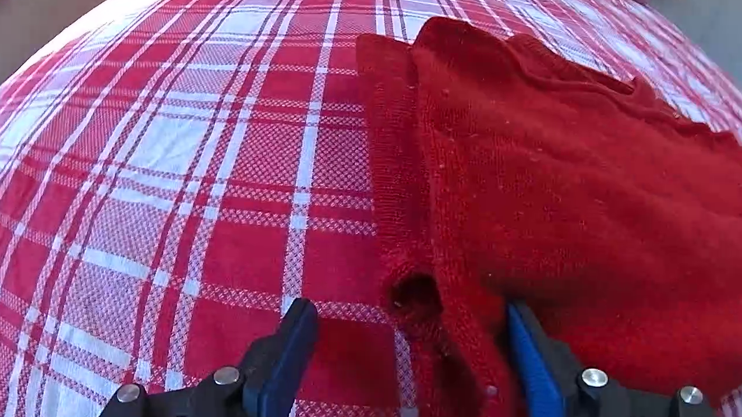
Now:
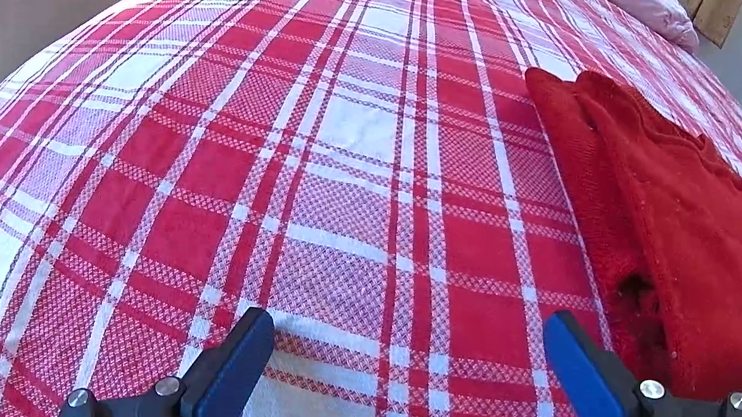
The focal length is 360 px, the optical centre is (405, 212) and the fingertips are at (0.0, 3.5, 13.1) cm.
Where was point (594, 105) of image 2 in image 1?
[424, 57]
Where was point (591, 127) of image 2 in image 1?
[412, 86]
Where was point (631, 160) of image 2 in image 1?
[453, 114]
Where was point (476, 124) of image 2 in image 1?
[292, 112]
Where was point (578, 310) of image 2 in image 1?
[359, 323]
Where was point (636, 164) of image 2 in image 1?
[465, 118]
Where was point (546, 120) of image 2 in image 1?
[364, 90]
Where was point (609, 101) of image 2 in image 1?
[455, 49]
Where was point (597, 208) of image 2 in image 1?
[388, 187]
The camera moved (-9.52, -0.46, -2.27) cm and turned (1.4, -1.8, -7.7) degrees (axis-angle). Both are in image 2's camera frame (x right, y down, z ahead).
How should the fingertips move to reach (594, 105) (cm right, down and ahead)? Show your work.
Match in image 1: (424, 57)
Lens distortion: too large to triangulate
Depth by eye ≈ 20.1 cm
Right of the camera ≈ 12.2 cm
Down from the camera ≈ -6.9 cm
Offset = (right, down, depth) − fingertips = (12.2, -6.9, 20.1) − (0.0, 3.5, 13.1) = (12.2, -10.4, 7.0) cm
Between the fingers? no
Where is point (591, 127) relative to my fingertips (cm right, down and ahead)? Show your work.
Match in image 1: (412, 86)
Lens distortion: too large to triangulate
Depth by eye ≈ 19.3 cm
Right of the camera ≈ 11.3 cm
Down from the camera ≈ -5.1 cm
Offset = (right, down, depth) − fingertips = (11.3, -5.1, 19.3) − (0.0, 3.5, 13.1) = (11.3, -8.6, 6.2) cm
Between the fingers? no
